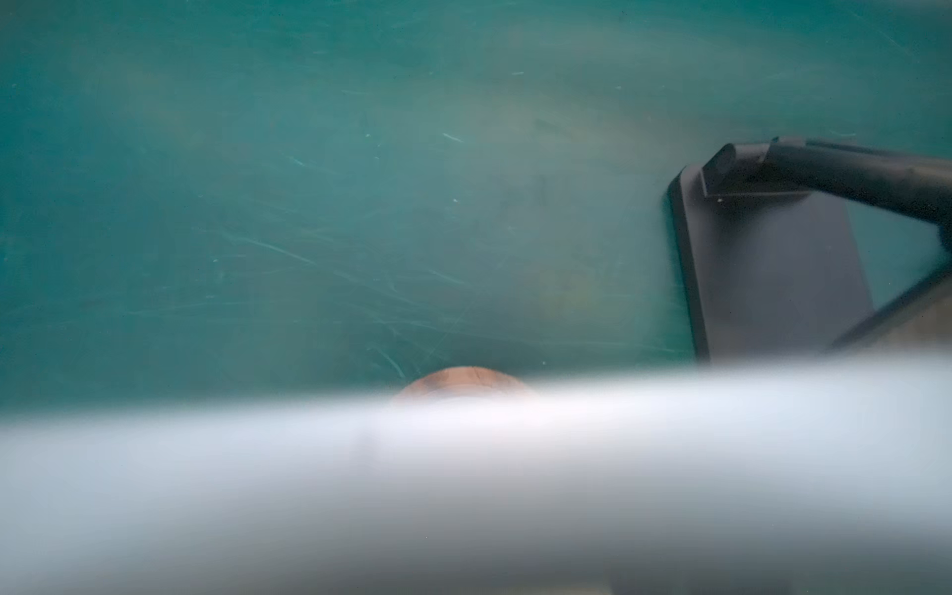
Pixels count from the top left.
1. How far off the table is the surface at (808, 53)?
Approx. 0.0 centimetres
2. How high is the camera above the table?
Approx. 14.8 centimetres
